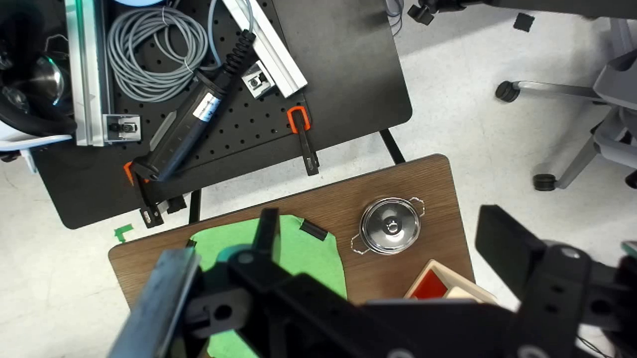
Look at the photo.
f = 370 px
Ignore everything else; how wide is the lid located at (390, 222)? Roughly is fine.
Looks like 102 mm.

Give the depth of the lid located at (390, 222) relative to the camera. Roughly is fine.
636 mm or so.

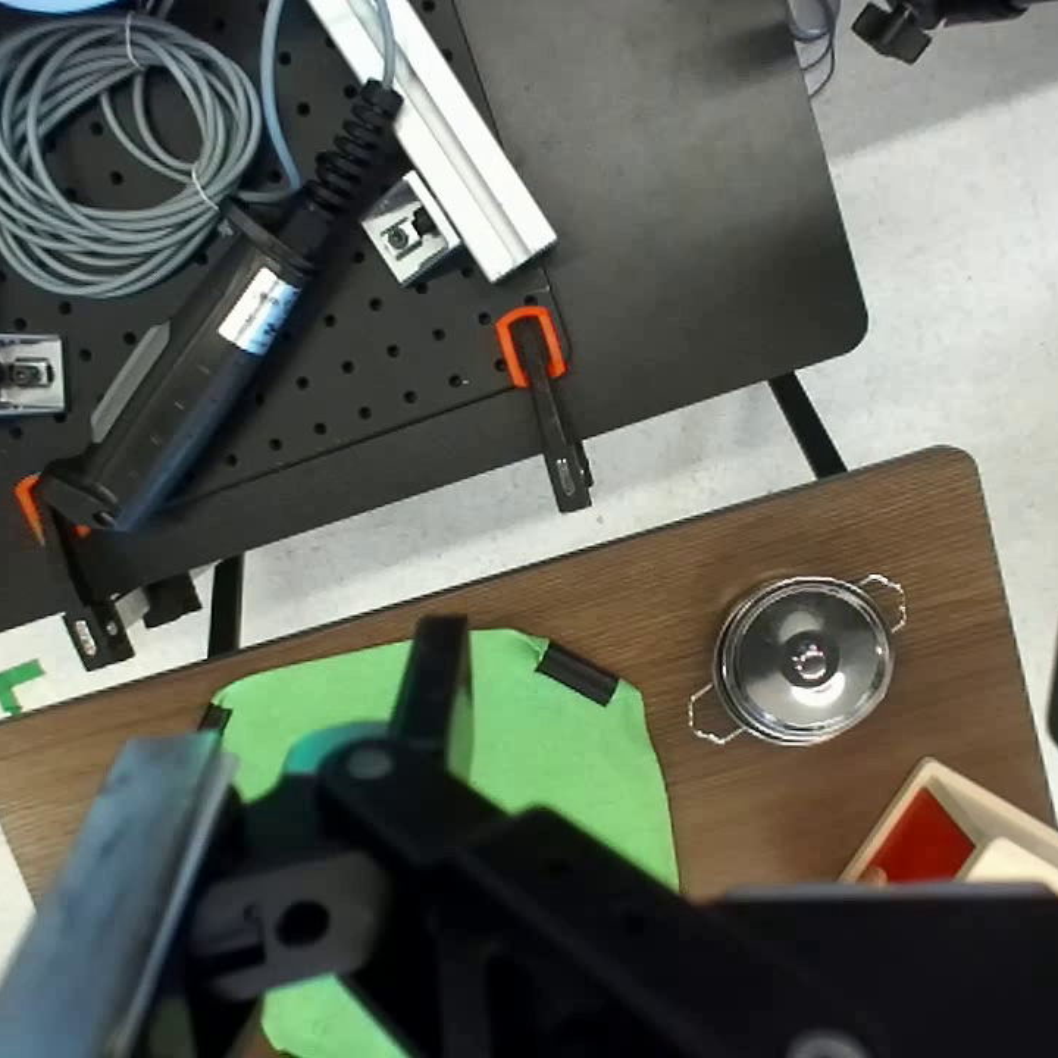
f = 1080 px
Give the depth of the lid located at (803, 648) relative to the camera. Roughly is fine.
634 mm or so.

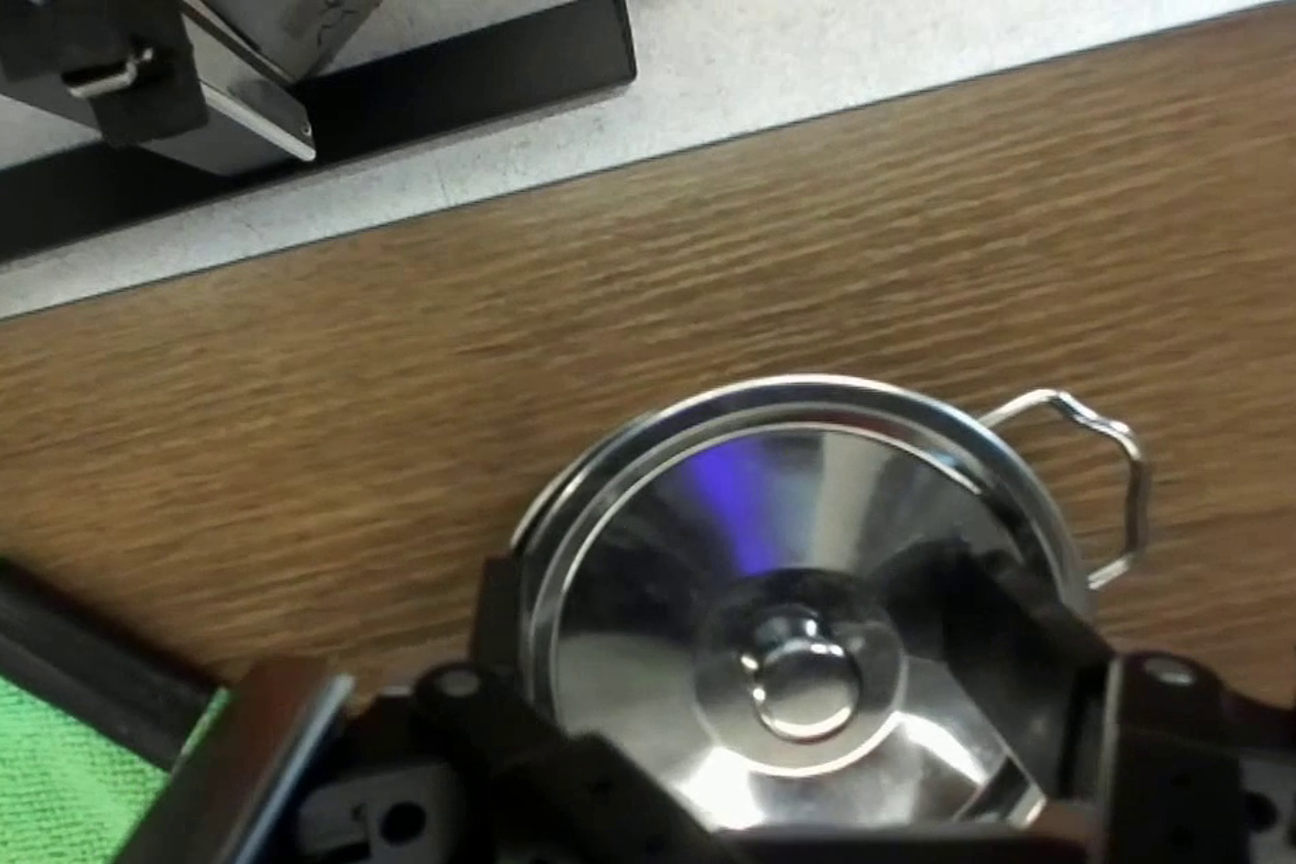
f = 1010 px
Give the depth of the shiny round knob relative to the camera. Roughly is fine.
164 mm or so.

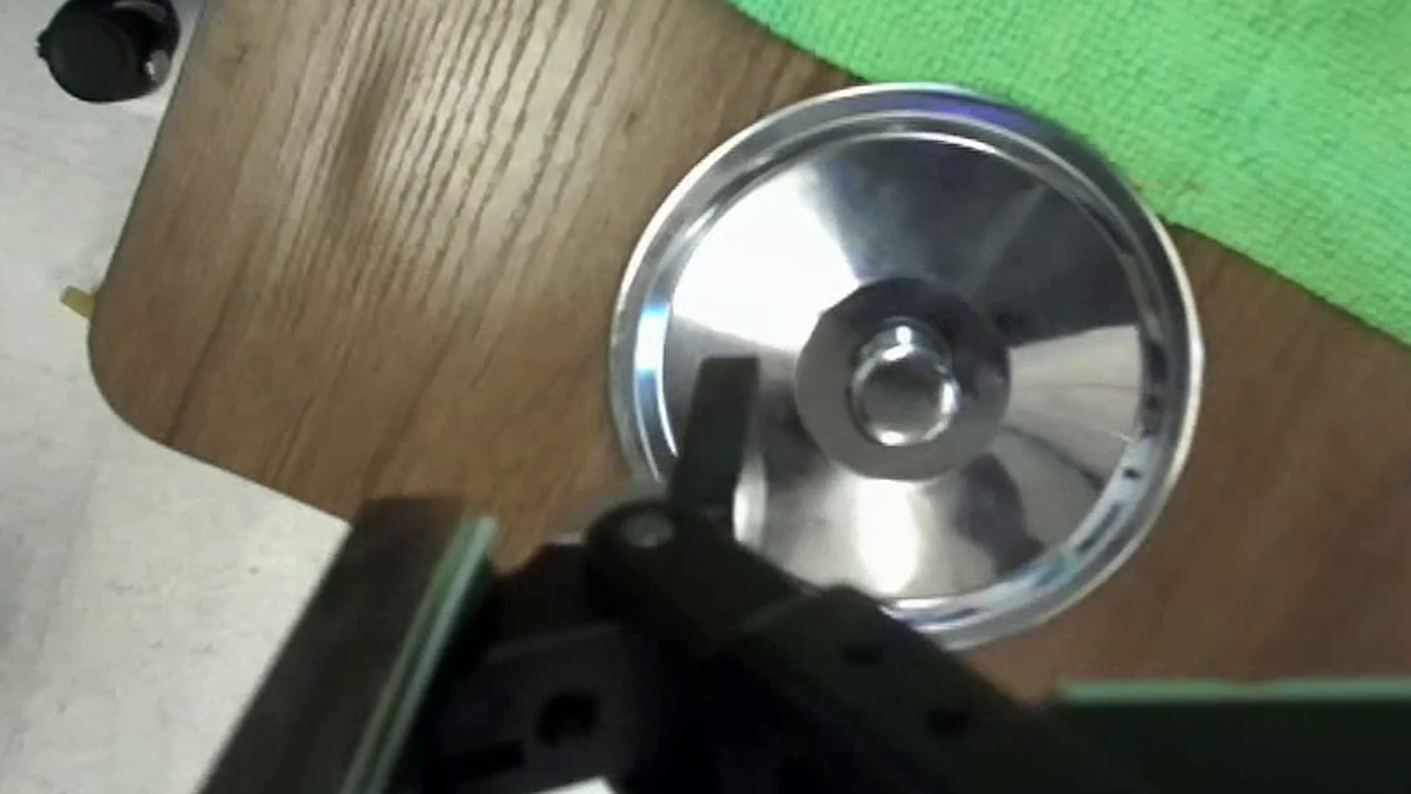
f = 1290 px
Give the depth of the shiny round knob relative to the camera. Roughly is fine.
212 mm or so.

